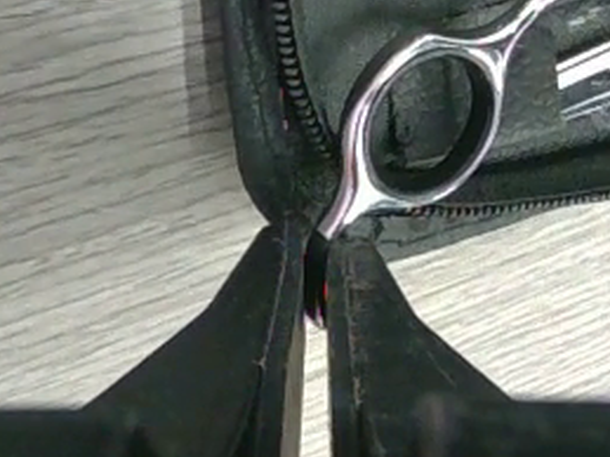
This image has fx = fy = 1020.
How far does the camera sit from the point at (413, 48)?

The depth is 15 cm.

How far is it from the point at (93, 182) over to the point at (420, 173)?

Around 5 cm, point to point.

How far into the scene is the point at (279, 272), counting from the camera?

It's about 12 cm away.

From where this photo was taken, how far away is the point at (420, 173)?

17 cm, roughly.

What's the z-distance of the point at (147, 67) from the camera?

Looks like 15 cm.

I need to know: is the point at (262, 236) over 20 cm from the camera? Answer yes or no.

no

